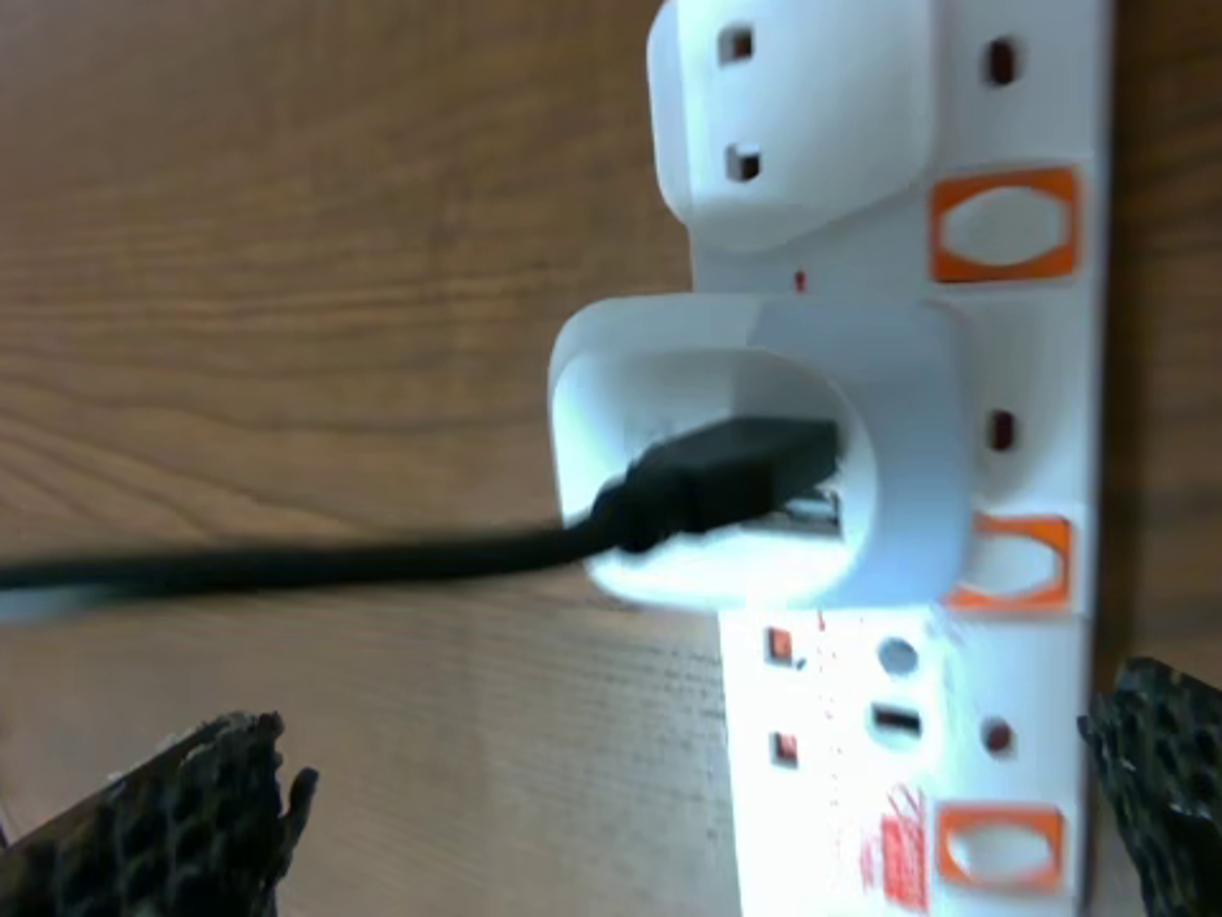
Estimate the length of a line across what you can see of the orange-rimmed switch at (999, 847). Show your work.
Physical span ≈ 2.2 cm
Opposite edges: (937, 845), (1061, 850)
Apparent span = √((1061 - 937)² + (850 - 845)²) = 124 px
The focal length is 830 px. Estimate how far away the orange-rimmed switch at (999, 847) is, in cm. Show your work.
Depth = focal length × physical span / apparent span = 830 × 2.2 / 124 = 14.7 cm
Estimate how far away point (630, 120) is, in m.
0.177
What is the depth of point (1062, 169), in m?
0.121
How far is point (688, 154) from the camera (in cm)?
14.1
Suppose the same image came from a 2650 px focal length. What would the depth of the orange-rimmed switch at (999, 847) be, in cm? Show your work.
Depth = focal length × physical span / apparent span = 2650 × 2.2 / 124 = 47.0 cm
